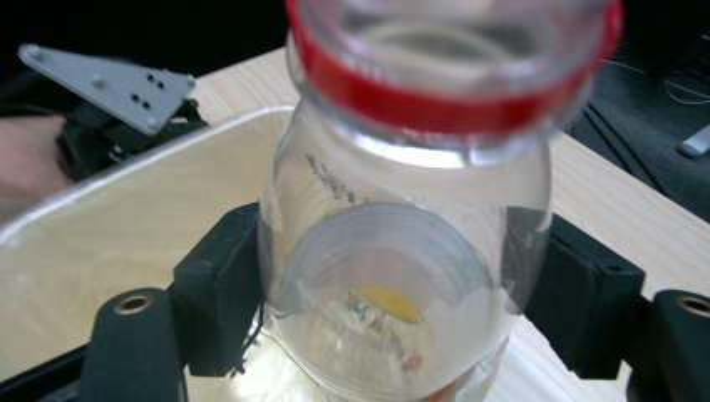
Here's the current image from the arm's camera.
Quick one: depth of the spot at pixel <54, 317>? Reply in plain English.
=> The distance from the camera to the spot at pixel <54, 317> comes out to 15.6 cm.
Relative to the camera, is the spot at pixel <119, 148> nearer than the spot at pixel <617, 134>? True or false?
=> True
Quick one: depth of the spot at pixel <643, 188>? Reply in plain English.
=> Looking through the camera, the spot at pixel <643, 188> is about 36.0 cm away.
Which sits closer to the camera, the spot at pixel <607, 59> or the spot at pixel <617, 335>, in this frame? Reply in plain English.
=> Of the spot at pixel <607, 59> and the spot at pixel <617, 335>, nearest the camera position is the spot at pixel <617, 335>.
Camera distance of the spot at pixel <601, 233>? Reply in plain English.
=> Judging by eye, the spot at pixel <601, 233> is 32.5 cm from the camera.
